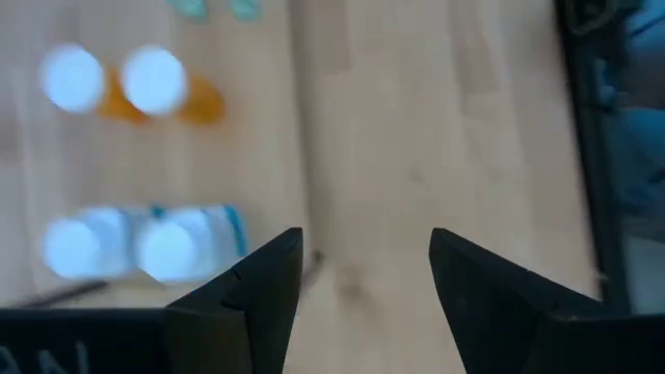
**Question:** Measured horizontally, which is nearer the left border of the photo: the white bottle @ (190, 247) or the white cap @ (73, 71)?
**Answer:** The white cap

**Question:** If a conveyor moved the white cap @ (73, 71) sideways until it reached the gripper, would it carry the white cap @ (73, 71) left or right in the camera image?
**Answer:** Right

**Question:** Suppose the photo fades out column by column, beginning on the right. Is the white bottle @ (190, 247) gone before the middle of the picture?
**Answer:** No

